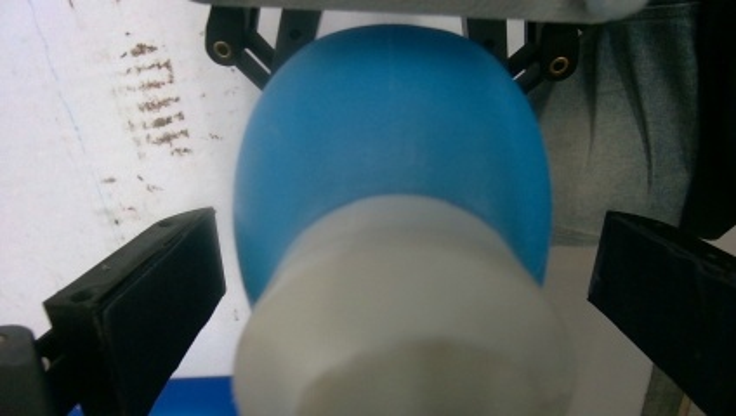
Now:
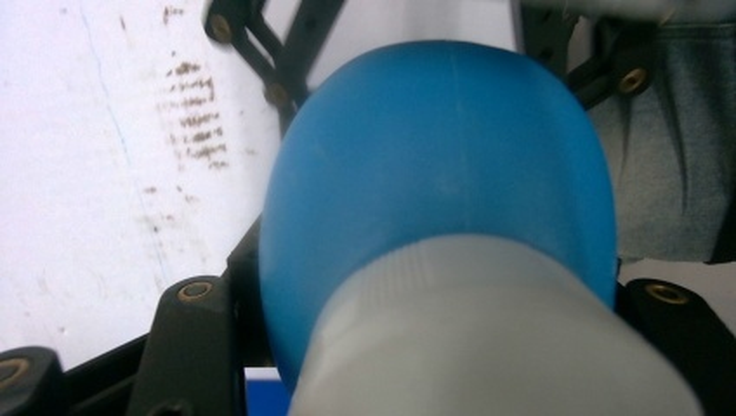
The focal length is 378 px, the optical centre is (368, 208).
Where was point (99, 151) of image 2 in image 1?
[51, 140]
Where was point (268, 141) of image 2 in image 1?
[233, 125]
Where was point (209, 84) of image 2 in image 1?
[167, 66]
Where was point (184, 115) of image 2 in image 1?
[142, 99]
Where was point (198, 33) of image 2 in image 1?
[155, 14]
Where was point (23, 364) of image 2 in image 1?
on the gripper
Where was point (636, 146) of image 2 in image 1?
[602, 127]
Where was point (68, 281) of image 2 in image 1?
[22, 282]
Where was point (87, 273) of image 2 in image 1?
[44, 272]
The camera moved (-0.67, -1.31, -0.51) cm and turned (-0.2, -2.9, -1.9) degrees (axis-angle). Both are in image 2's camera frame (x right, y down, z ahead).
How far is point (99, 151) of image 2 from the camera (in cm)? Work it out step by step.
Same point in image 1: (51, 140)
Lens distortion: small
Without the rotation = (51, 140) rotated by (0.2, 2.9, 1.9) degrees = (84, 132)
Shift in y = 132 - 151 = -19 px
Pixels from centre = 132 - 208 = -76 px
Depth = (focal length × move down - pixels from centre × move ahead) / shift = (378 × (-1.31) - (-76) × (-0.51)) / (-19) = (-495.18 - 38.76) / (-19) = -533.94 / (-19) = 28.1 cm
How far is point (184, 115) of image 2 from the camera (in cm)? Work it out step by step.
Same point in image 1: (142, 99)
Lens distortion: small
Without the rotation = (142, 99) rotated by (0.2, 2.9, 1.9) degrees = (171, 94)
Shift in y = 94 - 115 = -21 px
Pixels from centre = 94 - 208 = -114 px
Depth = (focal length × move down - pixels from centre × move ahead) / shift = (378 × (-1.31) - (-114) × (-0.51)) / (-21) = (-495.18 - 58.14) / (-21) = -553.32 / (-21) = 26.3 cm
